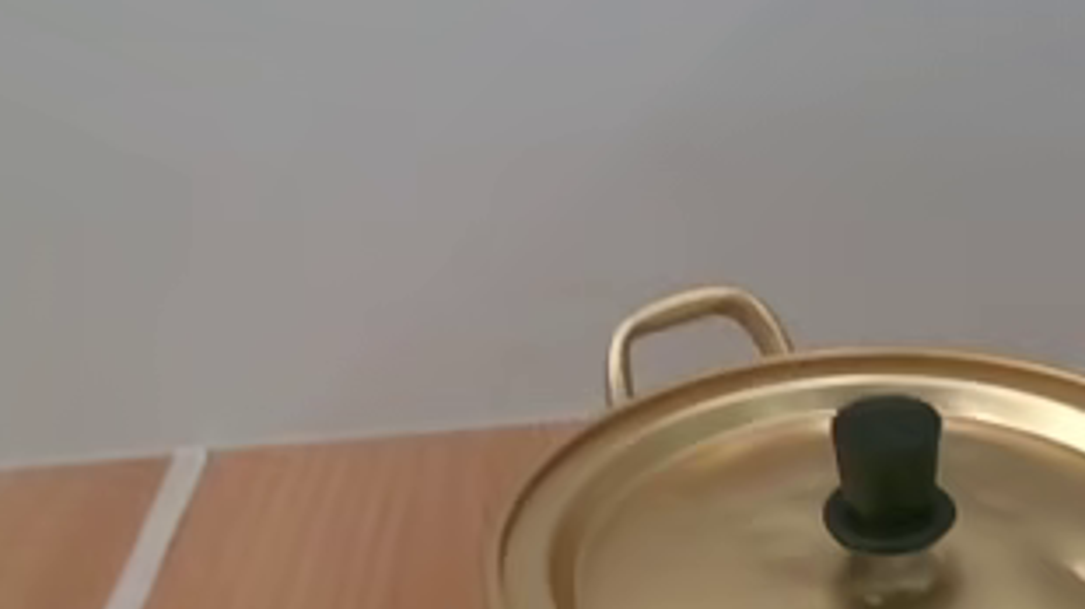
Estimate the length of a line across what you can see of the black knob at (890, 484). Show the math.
Actual span ~ 3.3 cm
Opposite edges: (890, 397), (890, 554)
Apparent span = 554 - 397 = 157 px
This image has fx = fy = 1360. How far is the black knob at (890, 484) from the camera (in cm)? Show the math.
Depth = focal length * actual span / apparent span = 1360 * 3.3 / 157 = 28.6 cm
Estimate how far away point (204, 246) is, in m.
0.46
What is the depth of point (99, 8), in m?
0.42
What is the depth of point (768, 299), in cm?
48.6
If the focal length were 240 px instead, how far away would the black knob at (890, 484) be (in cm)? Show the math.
Depth = focal length * actual span / apparent span = 240 * 3.3 / 157 = 5.0 cm
